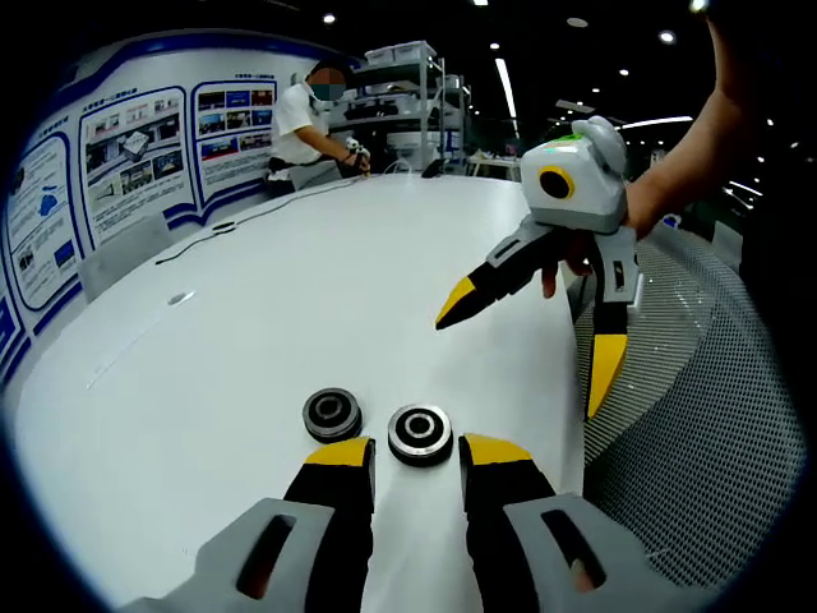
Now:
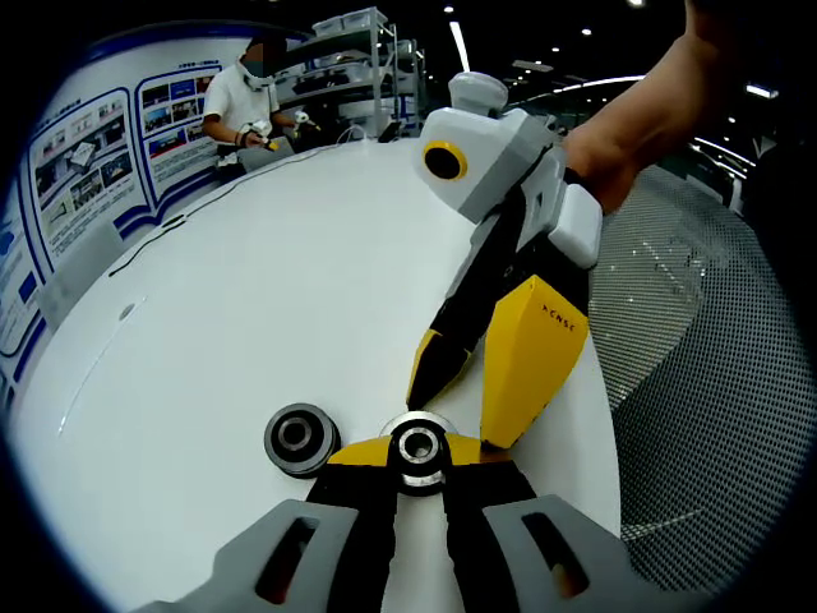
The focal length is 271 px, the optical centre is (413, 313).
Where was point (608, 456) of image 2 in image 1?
[578, 465]
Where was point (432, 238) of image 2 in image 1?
[459, 275]
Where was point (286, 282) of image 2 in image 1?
[332, 298]
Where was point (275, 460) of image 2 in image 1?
[309, 424]
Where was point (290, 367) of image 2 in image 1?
[329, 363]
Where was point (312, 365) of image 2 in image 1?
[347, 364]
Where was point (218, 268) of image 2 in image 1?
[270, 277]
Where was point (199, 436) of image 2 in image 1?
[242, 405]
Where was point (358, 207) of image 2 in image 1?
[398, 240]
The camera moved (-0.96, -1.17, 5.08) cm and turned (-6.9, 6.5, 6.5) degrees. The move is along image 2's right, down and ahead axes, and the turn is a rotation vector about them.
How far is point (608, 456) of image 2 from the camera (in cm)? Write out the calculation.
Match in image 1: (578, 465)
Lens distortion: too large to triangulate
Depth by eye ≈ 11.7 cm
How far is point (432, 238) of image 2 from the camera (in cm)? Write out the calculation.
Match in image 1: (459, 275)
Lens distortion: small
With the camera's turn undone = (459, 275) rotated by (6.9, -6.5, -6.5) degrees = (422, 238)
Disparity in x = 422 − 432 = -10 px
Pixels from centre = 422 − 413 = 9 px
Depth = (focal length × move right − pixels from centre × move ahead) / disparity = (271 × (-0.96) − 9 × 5.08) / (-10) = (-260.16 − 45.72) / (-10) = -305.88 / (-10) = 30.6 cm
